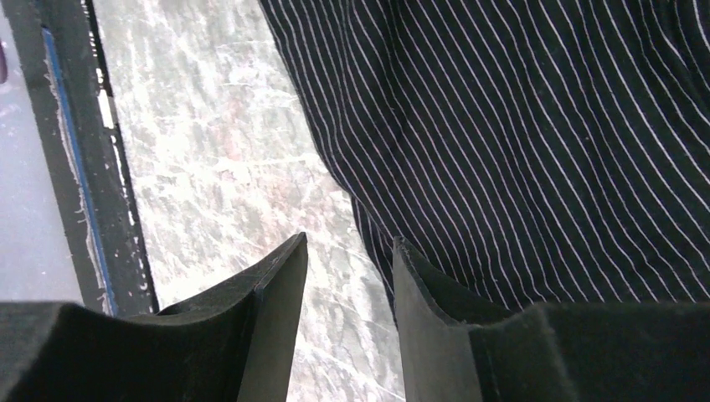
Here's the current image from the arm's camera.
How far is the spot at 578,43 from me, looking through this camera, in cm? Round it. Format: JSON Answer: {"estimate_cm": 14}
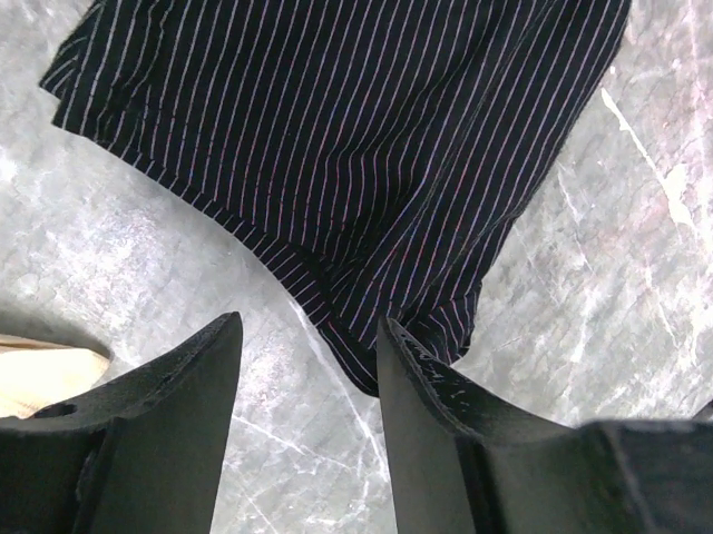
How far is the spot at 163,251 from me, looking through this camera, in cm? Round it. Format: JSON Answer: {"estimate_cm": 19}
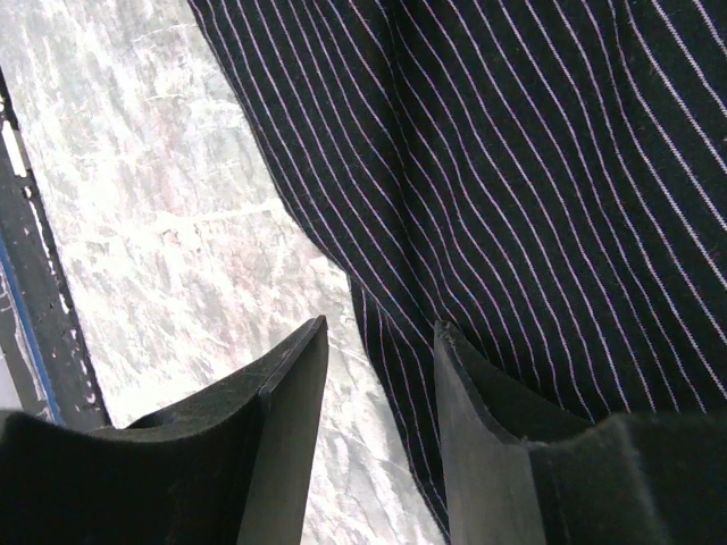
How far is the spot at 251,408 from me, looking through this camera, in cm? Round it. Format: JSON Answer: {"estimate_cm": 8}
